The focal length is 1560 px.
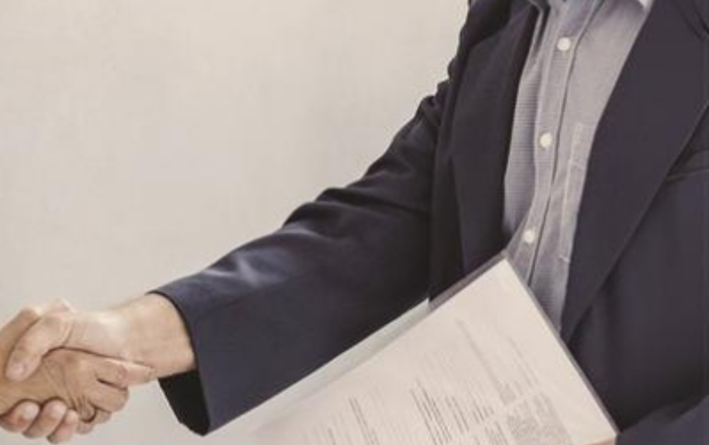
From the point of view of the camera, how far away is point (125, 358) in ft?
4.80

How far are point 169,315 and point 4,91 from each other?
10.2 inches

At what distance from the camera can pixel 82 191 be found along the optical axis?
4.80 feet

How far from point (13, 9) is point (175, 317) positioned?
32 centimetres

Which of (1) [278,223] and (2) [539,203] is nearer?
(2) [539,203]

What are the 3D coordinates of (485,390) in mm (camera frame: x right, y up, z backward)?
(91, -117, -1116)

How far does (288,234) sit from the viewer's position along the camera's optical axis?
4.94 ft

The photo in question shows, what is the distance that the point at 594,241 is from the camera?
3.77ft

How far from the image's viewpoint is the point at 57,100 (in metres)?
1.44

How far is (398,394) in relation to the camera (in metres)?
1.19

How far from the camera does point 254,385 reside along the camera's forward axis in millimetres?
1455

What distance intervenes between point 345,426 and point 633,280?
10.2 inches

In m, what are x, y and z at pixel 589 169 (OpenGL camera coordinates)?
(0.17, 0.04, -1.16)

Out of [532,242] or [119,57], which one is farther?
[119,57]

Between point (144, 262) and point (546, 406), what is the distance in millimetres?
563

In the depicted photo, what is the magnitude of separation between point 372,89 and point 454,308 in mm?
508

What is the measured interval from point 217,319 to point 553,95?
0.40m

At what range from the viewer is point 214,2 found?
1512mm

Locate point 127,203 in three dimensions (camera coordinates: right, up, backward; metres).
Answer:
(-0.22, 0.02, -1.50)

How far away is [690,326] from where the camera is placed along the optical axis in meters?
1.14

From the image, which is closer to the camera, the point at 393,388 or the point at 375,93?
the point at 393,388
